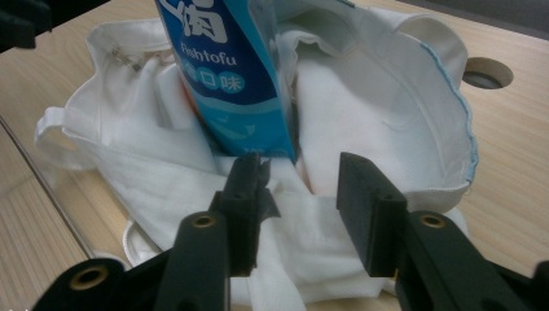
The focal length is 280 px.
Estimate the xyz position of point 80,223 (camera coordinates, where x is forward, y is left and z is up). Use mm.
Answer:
(232, 160, -56)

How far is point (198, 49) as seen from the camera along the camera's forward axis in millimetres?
152

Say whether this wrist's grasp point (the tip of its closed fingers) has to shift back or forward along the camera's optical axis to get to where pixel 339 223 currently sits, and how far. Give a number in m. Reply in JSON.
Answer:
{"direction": "forward", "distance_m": 0.032}

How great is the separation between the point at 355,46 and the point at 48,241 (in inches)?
11.10

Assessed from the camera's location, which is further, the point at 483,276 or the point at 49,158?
the point at 49,158

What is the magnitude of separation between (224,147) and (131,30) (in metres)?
0.164

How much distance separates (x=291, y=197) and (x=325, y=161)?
0.041 meters

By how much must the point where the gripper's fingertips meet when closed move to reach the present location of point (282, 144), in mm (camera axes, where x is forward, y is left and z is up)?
(87, 2, 17)

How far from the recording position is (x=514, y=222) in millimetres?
194

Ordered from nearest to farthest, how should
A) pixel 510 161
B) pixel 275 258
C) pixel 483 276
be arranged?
pixel 483 276 → pixel 275 258 → pixel 510 161

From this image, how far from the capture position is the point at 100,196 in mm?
245

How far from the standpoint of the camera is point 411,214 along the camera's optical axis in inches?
2.78

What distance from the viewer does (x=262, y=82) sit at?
16.5 cm

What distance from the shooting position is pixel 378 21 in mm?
166

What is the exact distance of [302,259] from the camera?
153mm

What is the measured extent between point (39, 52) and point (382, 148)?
0.484 m

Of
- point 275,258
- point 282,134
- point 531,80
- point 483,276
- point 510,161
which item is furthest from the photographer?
point 531,80

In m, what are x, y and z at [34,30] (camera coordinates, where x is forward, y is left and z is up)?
(0.219, 0.187, 0.099)

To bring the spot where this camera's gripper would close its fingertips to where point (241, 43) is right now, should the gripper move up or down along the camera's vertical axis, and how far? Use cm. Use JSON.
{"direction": "up", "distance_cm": 6.7}

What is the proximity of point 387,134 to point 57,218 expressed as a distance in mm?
274

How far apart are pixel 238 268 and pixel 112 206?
0.207m

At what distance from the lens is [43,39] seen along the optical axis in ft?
1.384

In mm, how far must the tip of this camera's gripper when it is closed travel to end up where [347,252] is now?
60

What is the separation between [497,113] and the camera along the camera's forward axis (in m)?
0.246

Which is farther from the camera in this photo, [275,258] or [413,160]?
[413,160]

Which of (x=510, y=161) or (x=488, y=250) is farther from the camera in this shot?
(x=510, y=161)

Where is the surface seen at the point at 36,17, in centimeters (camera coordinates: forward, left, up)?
(23.5, 19.9, 11.7)
